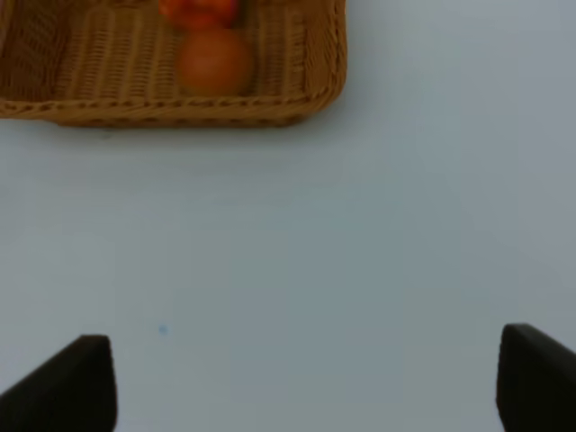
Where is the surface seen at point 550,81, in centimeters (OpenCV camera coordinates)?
(24.2, -12.7, 50.4)

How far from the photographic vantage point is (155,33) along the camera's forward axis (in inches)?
21.17

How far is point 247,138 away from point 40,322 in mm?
229

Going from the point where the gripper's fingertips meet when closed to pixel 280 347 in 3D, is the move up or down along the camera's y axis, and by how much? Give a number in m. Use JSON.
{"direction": "down", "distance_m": 0.066}

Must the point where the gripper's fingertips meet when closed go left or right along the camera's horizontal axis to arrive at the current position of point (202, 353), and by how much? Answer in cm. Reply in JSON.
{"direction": "left", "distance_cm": 6.8}

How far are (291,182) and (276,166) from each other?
0.021 meters

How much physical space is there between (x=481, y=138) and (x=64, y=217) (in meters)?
0.368

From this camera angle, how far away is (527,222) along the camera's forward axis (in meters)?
0.446

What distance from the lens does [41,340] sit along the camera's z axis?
0.422m

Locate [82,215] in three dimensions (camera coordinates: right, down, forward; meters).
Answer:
(-0.175, -0.004, 0.467)

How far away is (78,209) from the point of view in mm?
470

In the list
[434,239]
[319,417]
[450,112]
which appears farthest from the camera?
[450,112]

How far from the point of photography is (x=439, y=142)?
18.97 inches

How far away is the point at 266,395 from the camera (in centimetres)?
39.6

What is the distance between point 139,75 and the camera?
20.30 inches

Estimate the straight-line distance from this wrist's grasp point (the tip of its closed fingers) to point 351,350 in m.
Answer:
0.299

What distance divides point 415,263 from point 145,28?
347 mm

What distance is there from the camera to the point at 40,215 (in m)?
0.469

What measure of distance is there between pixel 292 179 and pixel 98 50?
235mm

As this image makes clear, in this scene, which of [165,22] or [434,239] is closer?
[434,239]

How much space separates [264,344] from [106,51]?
32.4cm

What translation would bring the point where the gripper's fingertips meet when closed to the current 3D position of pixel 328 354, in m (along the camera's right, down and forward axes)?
(0.027, 0.070, 0.287)

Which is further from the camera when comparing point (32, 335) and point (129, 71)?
point (129, 71)

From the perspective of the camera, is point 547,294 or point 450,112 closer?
point 547,294

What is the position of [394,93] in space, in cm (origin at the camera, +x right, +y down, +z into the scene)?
(10.1, -11.8, 50.7)

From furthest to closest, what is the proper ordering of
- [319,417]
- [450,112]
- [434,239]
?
[450,112]
[434,239]
[319,417]

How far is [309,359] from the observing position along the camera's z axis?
40.6 cm
